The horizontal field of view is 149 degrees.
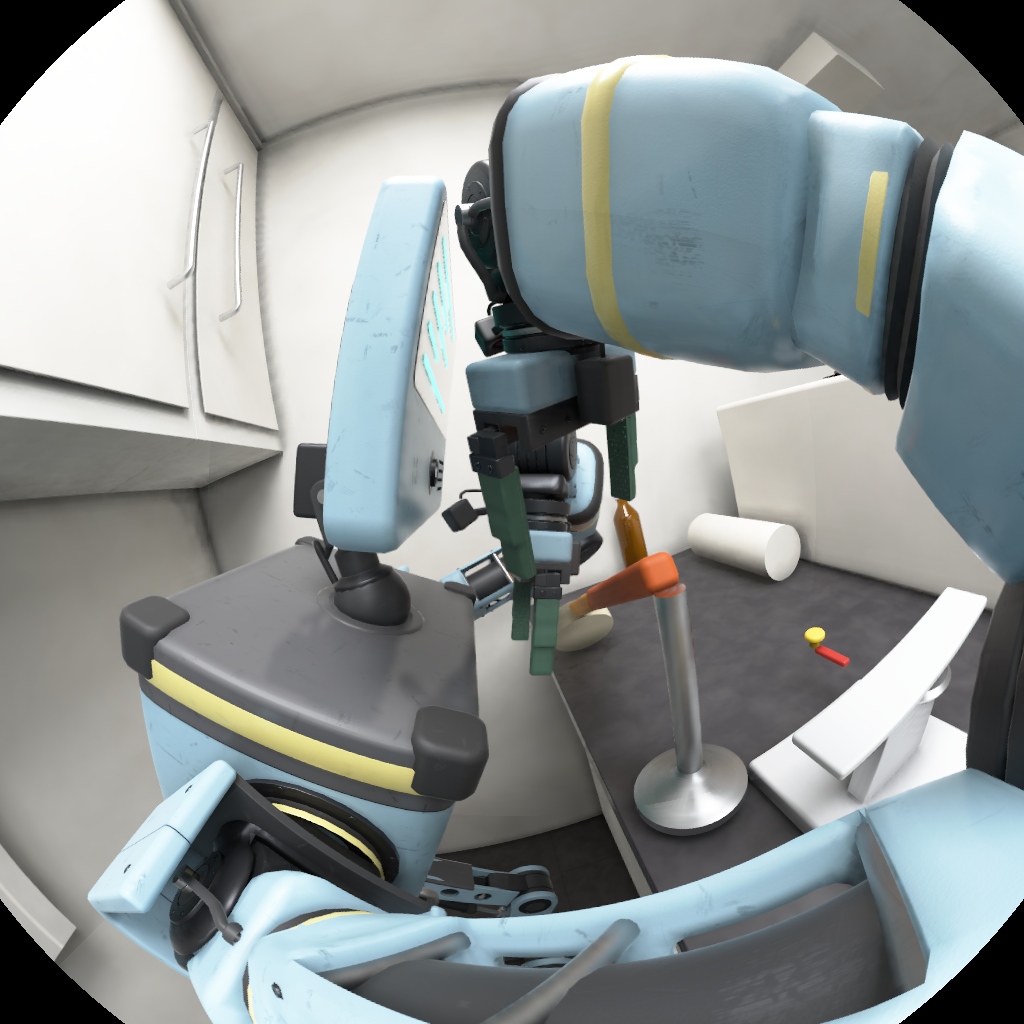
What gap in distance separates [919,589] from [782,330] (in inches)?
26.61

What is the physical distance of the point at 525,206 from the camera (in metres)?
0.095

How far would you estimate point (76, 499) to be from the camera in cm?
40.0

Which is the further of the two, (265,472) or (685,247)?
(265,472)

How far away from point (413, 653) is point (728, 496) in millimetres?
1028

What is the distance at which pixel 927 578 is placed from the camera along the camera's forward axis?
340 mm

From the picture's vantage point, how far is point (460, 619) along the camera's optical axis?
378 mm

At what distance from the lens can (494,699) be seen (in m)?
0.976

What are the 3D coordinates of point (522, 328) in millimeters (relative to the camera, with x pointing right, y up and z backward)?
(6, 100, -195)

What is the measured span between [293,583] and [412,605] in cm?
12.1

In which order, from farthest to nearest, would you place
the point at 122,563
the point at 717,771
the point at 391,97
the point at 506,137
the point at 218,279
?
the point at 391,97 → the point at 218,279 → the point at 122,563 → the point at 717,771 → the point at 506,137

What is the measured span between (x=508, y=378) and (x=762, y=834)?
405 mm

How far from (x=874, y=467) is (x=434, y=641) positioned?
67.9cm

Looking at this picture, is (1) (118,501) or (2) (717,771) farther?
(1) (118,501)

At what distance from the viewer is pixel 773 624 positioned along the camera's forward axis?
1.658 ft

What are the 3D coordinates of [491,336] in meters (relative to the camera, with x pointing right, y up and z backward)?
(-0.015, 0.131, -0.269)

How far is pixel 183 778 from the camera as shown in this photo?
15.3cm

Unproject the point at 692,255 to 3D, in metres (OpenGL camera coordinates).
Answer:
(0.039, 0.055, -0.064)

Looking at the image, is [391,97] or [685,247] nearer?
[685,247]

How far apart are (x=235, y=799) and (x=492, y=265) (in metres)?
0.328

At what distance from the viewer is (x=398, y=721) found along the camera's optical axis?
0.184 m

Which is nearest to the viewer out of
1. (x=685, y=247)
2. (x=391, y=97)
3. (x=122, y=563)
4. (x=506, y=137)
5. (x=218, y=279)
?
(x=685, y=247)

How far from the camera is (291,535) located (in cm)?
88.2
